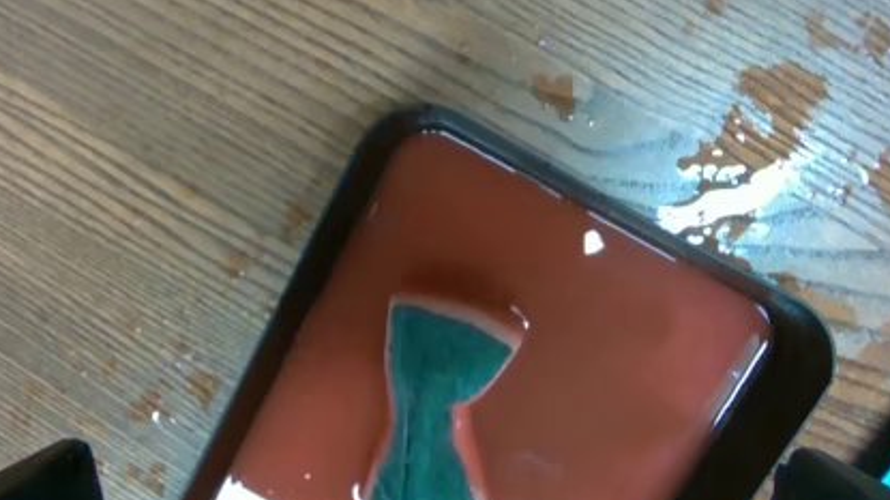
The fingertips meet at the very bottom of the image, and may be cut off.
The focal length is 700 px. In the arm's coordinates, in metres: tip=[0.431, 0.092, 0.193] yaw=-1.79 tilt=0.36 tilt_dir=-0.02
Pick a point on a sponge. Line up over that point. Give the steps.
Sponge: pixel (451, 340)
Going straight down, the gripper lands at: (472, 269)
Gap right in the image ≈ -0.006 m
Gap up in the image ≈ -0.023 m
Image right, in the arm's axes = (cos(yaw), sin(yaw)) = (cos(-1.79), sin(-1.79)) = (-0.217, -0.976)
Image up, in the arm's axes = (-sin(yaw), cos(yaw)) = (0.976, -0.217)
Move = gap right · image right + gap up · image up = -0.006 · (-0.217, -0.976) + (-0.023) · (0.976, -0.217) = (-0.021, 0.011) m
Goal = tip + move = (0.431, 0.092) + (-0.021, 0.011) = (0.410, 0.103) m
Distance to move = √((-0.021)² + 0.011²) = 0.024 m
Lined up before the move (within 0.02 m)? 0.024 ≥ 0.02, so no
